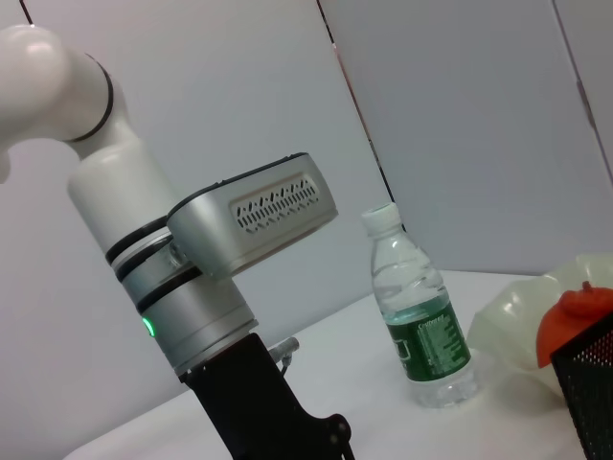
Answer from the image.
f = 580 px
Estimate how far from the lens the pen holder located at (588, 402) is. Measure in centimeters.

approximately 27.7 centimeters

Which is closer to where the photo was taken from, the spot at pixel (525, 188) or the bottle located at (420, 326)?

the bottle located at (420, 326)

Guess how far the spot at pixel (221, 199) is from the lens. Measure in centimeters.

approximately 32.1 centimeters

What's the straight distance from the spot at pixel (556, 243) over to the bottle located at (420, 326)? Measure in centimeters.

approximately 28.7 centimeters

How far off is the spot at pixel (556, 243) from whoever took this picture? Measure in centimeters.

approximately 68.6 centimeters

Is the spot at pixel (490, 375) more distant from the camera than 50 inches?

no

